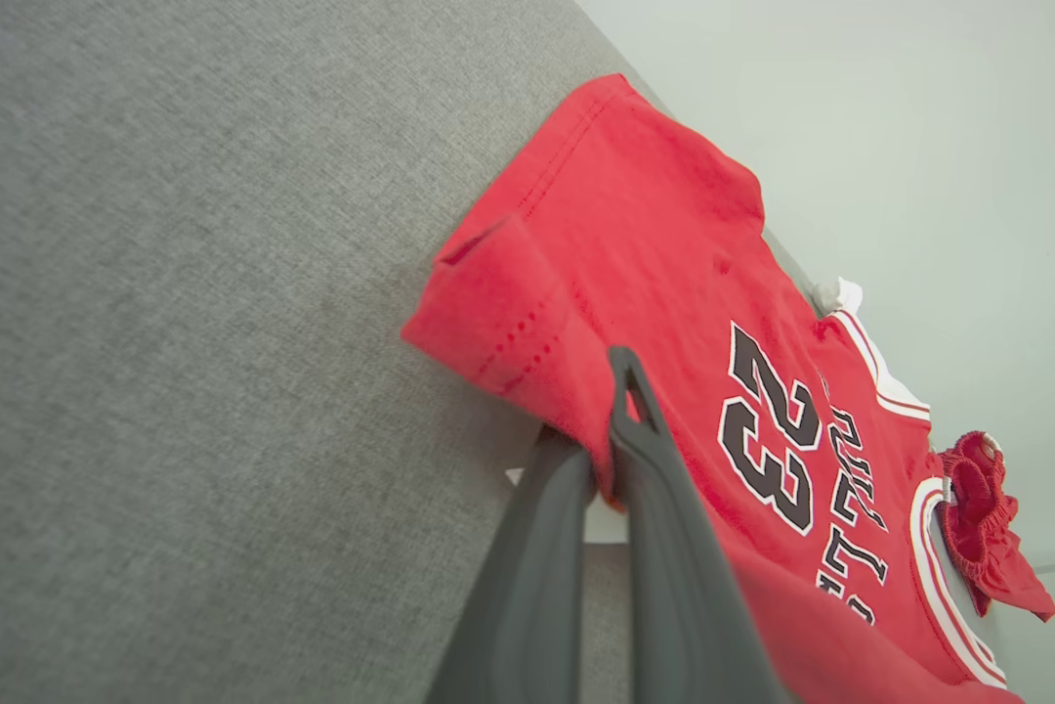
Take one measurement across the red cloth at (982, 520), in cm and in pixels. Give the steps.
Physical span ≈ 14.0 cm
Edges: (956, 443), (1012, 605)
Span in the image = √((1012 − 956)² + (605 − 443)²) = 171 px
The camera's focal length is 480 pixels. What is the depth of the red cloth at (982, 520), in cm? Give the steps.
Distance from the camera = focal length × physical span ÷ span in the image = 480 × 14.0 ÷ 171 = 39.3 cm
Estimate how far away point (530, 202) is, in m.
0.177
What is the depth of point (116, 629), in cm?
7.9
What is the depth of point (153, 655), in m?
0.082
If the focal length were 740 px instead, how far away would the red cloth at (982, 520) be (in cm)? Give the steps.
Distance from the camera = focal length × physical span ÷ span in the image = 740 × 14.0 ÷ 171 = 60.6 cm
